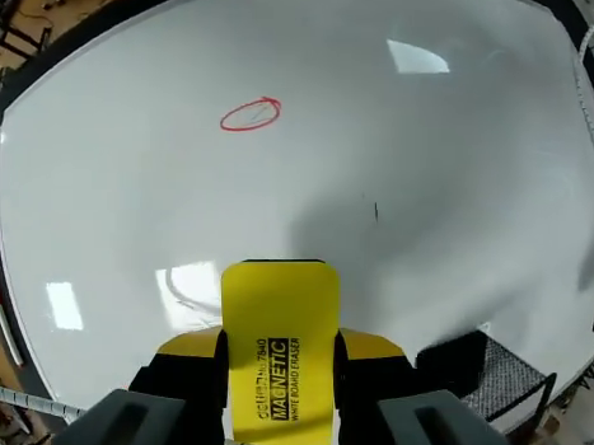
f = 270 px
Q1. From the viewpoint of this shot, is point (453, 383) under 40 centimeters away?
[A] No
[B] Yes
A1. B

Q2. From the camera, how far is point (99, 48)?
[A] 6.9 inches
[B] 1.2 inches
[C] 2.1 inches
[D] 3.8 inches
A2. A

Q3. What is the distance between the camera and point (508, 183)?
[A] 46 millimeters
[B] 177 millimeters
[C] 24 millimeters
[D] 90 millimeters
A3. B

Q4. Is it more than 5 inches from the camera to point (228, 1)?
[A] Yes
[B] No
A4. A

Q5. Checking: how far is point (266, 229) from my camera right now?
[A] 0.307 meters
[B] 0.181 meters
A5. B

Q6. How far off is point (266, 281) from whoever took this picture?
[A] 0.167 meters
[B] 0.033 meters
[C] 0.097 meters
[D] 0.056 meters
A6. C

